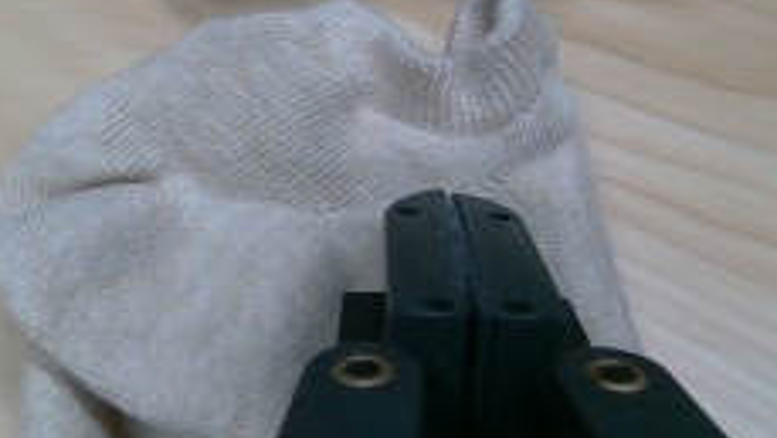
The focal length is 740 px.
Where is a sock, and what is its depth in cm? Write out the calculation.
Location: (178, 232)
Edge pixels: (8, 304), (585, 150)
Size in the image = sqrt((585 - 8)^2 + (304 - 150)^2) = 597 px
Actual size: about 8.3 cm
Distance from the camera = focal length * actual size / size in the image = 740 * 8.3 / 597 = 10.3 cm
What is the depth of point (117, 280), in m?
0.09
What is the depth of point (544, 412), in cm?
7.3
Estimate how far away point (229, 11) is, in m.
0.14
